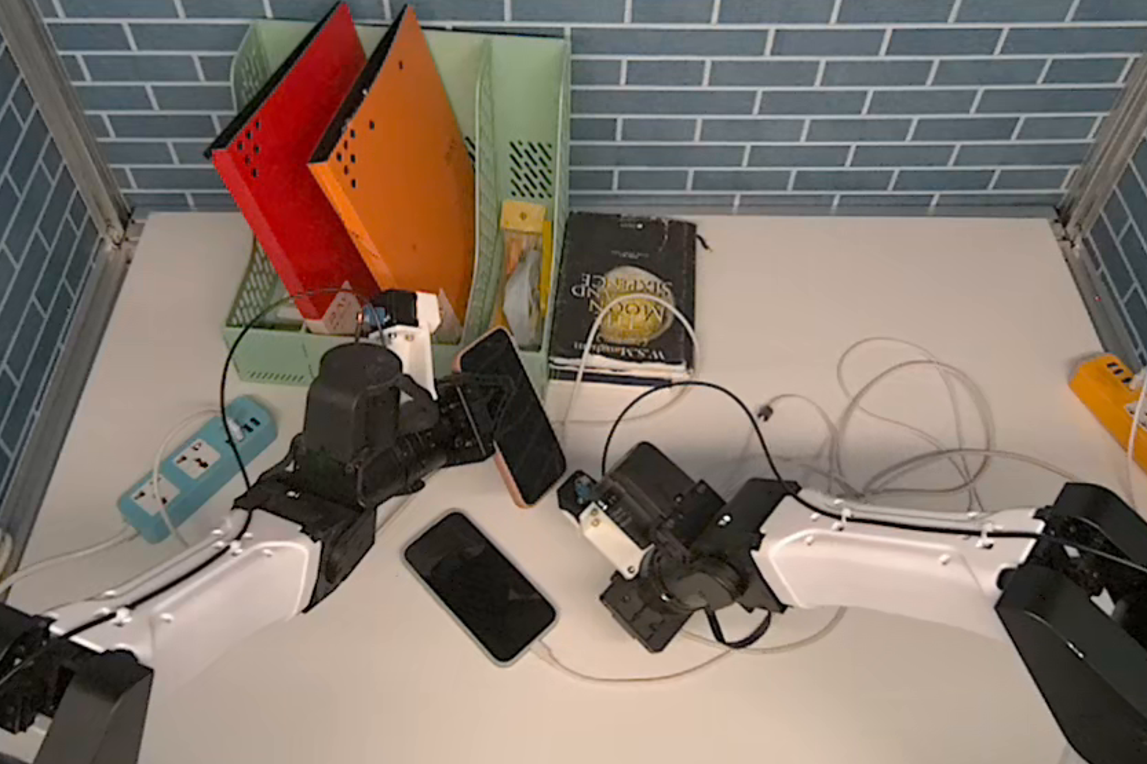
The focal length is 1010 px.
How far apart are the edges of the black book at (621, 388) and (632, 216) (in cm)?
22.7
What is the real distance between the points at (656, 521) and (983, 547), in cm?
24.7
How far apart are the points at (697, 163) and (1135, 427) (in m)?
0.540
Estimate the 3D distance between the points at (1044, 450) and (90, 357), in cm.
101.1
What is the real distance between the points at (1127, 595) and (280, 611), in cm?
47.9
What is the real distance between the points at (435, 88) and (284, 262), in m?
0.263
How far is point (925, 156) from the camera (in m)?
1.214
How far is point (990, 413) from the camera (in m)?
1.061
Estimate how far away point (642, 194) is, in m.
1.253
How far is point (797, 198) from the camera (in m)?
1.266
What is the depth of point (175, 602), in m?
0.523
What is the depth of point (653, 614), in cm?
81.6
